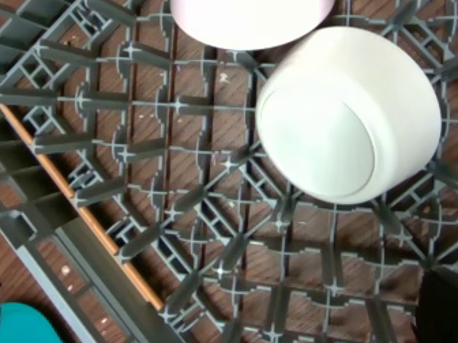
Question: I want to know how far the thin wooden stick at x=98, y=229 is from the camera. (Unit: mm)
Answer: 393 mm

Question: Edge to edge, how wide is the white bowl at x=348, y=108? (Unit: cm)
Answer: 10.8 cm

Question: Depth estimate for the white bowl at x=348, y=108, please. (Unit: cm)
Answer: 24.8 cm

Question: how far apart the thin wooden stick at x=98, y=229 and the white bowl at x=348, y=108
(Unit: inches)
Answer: 9.8 in

